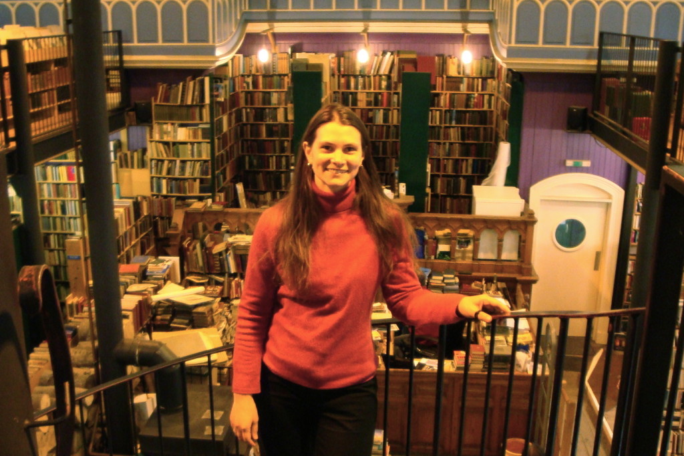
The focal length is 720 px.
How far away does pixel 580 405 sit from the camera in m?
2.48

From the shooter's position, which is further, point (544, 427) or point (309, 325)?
point (544, 427)

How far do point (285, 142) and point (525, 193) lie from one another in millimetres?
4637

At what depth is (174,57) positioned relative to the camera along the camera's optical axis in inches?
394

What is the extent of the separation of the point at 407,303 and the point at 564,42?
26.0 feet

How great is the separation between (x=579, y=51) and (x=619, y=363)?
3927mm

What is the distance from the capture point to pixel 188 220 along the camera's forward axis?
27.9 ft

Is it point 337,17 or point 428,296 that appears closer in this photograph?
point 428,296

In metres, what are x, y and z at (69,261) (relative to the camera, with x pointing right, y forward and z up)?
(-3.24, 8.49, -0.39)

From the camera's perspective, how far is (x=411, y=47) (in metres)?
12.8

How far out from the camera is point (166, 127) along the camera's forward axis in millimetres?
10188

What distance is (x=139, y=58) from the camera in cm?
1010

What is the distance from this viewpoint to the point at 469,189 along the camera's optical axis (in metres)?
12.4

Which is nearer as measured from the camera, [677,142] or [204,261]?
[677,142]

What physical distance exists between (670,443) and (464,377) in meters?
5.17

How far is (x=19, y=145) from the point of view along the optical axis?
7.17m

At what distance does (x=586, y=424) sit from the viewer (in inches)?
283

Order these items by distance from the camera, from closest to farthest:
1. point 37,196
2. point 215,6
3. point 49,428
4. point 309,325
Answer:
point 309,325, point 49,428, point 37,196, point 215,6

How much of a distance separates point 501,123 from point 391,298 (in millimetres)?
9331

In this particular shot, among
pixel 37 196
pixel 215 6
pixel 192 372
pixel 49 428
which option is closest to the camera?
pixel 49 428

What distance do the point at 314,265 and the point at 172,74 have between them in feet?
29.8

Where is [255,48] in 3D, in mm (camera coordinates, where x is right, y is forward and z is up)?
(-1545, 12781, 3203)

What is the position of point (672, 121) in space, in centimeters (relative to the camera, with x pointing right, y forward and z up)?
(341, 739, 110)
